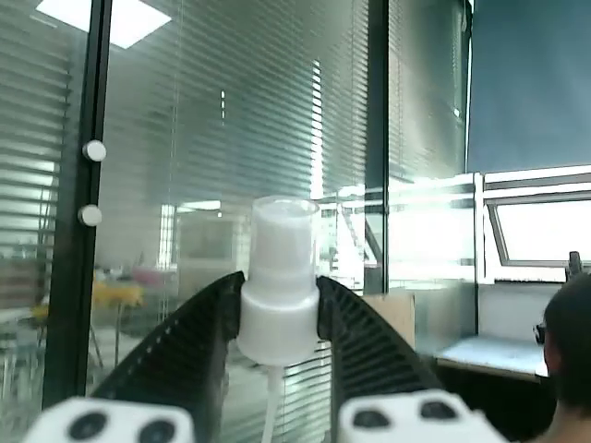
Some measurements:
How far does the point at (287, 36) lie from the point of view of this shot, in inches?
40.1 in
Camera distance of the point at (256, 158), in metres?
0.915 m
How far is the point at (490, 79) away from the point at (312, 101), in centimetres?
126.2 cm
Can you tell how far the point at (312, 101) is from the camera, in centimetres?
107.2 cm
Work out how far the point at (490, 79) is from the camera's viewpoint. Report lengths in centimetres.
194.2 cm
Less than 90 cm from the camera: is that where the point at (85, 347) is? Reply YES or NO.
YES
